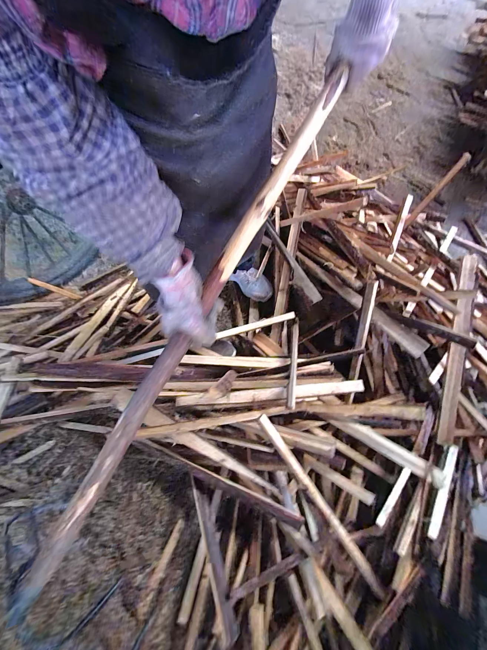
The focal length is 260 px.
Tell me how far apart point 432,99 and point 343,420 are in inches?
74.48

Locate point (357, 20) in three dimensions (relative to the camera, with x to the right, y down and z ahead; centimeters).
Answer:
(16.2, -43.2, 37.3)

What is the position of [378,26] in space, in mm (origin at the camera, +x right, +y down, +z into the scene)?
(192, -426, 375)

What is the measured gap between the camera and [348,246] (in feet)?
2.644

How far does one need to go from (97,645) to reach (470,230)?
1826 mm

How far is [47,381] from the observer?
71.5 centimetres

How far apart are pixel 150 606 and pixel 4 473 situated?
0.521 m

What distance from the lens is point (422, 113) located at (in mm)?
1433

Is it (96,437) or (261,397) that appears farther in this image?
(96,437)

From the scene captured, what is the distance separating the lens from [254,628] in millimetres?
575

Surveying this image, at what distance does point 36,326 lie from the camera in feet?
2.770

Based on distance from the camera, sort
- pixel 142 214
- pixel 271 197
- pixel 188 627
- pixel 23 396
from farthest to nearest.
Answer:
1. pixel 23 396
2. pixel 188 627
3. pixel 271 197
4. pixel 142 214

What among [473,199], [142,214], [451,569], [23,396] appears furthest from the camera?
[473,199]

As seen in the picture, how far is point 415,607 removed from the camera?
0.661 metres

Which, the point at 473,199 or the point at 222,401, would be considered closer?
the point at 222,401

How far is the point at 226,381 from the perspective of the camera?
731 millimetres

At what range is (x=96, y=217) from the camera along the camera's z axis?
275 millimetres

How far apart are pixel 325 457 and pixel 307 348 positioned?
1.344 ft

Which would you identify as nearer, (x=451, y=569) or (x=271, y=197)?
(x=271, y=197)

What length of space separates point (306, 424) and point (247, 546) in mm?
341

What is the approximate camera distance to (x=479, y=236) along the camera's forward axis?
1.112 m

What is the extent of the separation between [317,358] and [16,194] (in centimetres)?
89.5

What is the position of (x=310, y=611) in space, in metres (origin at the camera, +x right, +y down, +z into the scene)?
(0.148, 0.636, 0.583)
